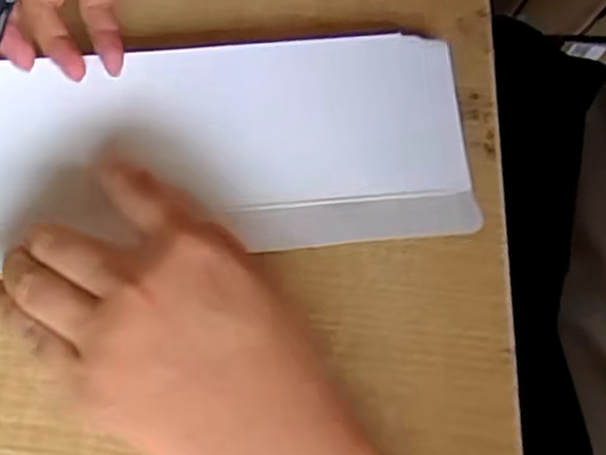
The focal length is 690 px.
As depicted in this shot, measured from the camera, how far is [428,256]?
386mm

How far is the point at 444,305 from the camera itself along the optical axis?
1.250 ft

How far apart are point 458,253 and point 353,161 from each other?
0.072 meters

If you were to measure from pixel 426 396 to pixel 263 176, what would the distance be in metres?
0.135

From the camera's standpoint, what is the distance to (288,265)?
36.9cm

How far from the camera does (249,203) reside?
376mm

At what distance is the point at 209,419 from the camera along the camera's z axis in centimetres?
26.9

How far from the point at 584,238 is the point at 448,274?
170 mm

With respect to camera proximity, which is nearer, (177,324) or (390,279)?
(177,324)

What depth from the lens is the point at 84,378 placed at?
0.278 metres

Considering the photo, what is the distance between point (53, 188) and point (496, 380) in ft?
0.802

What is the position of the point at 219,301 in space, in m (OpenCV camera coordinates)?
(-0.034, 0.029, 0.281)

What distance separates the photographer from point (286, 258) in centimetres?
37.0

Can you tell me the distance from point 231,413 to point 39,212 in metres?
0.158

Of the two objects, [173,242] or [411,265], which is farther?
[411,265]

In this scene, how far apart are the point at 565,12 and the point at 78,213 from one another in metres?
0.994

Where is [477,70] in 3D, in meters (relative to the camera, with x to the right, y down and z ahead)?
(0.100, -0.094, 0.424)

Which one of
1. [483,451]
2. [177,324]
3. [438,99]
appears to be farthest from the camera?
[438,99]

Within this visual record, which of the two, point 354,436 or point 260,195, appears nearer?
point 354,436

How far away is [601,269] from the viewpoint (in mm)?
478

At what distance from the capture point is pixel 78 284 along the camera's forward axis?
0.946 feet

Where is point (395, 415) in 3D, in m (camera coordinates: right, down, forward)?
(0.041, 0.089, 0.362)

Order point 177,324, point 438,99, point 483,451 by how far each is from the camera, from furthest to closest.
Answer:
point 438,99
point 483,451
point 177,324
